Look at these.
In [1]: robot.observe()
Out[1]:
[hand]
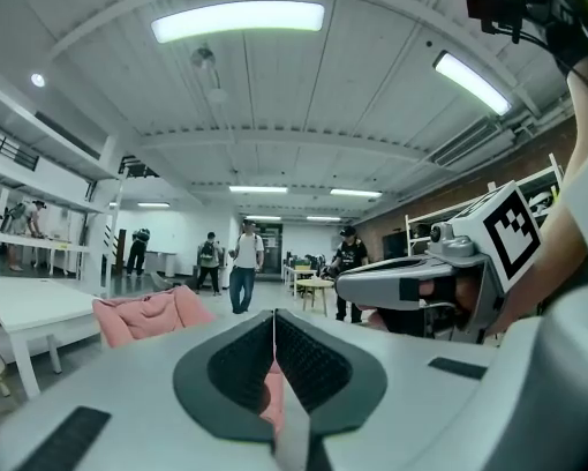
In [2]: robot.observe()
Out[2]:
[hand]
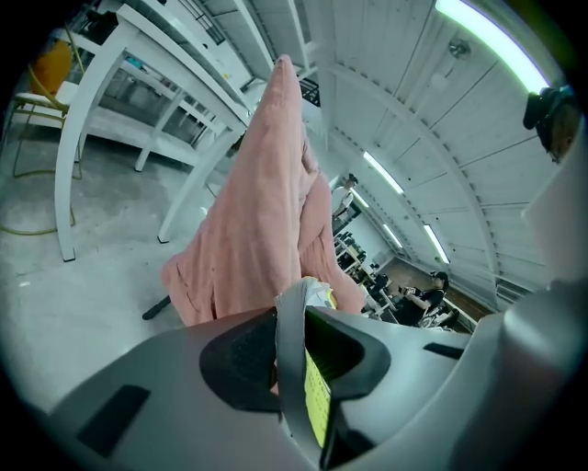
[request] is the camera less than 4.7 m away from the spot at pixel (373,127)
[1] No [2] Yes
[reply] [2] Yes
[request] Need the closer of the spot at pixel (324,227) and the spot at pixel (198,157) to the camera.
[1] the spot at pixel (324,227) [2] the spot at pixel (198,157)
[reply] [1] the spot at pixel (324,227)
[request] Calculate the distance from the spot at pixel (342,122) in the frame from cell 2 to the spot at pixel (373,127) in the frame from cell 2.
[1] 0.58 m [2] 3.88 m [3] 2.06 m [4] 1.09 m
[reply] [4] 1.09 m
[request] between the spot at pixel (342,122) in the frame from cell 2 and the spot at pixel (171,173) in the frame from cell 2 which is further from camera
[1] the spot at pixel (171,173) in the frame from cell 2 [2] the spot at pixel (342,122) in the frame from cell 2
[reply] [2] the spot at pixel (342,122) in the frame from cell 2
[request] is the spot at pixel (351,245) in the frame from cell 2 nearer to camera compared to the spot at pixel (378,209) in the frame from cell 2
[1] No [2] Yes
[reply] [2] Yes
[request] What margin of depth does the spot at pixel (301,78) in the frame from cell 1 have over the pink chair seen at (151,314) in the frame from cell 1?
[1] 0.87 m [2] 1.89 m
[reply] [1] 0.87 m
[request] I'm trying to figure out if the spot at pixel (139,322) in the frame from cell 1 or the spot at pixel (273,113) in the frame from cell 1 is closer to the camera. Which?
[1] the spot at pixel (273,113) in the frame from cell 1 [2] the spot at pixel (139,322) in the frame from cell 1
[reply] [2] the spot at pixel (139,322) in the frame from cell 1
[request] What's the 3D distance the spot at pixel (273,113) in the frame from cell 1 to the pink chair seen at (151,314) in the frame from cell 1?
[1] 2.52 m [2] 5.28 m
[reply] [1] 2.52 m
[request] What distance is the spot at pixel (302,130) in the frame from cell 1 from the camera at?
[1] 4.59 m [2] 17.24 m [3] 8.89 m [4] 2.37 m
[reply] [4] 2.37 m
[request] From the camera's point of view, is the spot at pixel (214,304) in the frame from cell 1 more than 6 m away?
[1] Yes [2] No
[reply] [2] No
